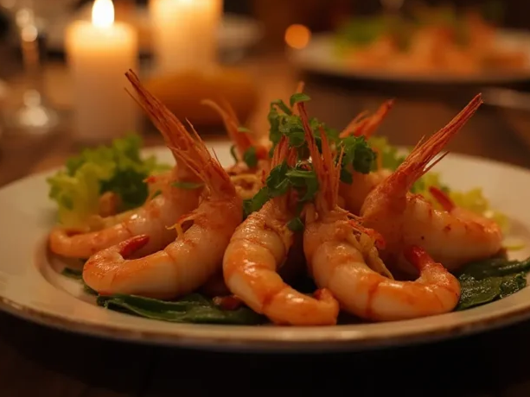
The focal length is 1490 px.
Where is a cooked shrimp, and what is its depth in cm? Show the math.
Position in the image: (189, 240)
Opposite edges: (136, 293), (219, 164)
Size in pixels = √((219 − 136)² + (293 − 164)²) = 153 px
True size ≈ 6.4 cm
Distance = focal length × true size ÷ size in pixels = 1490 × 6.4 ÷ 153 = 62.3 cm
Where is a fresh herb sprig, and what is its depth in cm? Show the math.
Position in the image: (303, 171)
Opposite edges: (244, 215), (336, 130)
Size in pixels = √((336 − 244)² + (215 − 130)²) = 125 px
True size ≈ 5.3 cm
Distance = focal length × true size ÷ size in pixels = 1490 × 5.3 ÷ 125 = 63.2 cm
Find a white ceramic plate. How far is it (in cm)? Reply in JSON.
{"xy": [60, 301], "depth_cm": 59.2}
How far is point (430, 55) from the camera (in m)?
1.161
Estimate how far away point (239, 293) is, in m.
0.586
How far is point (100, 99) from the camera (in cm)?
98.2
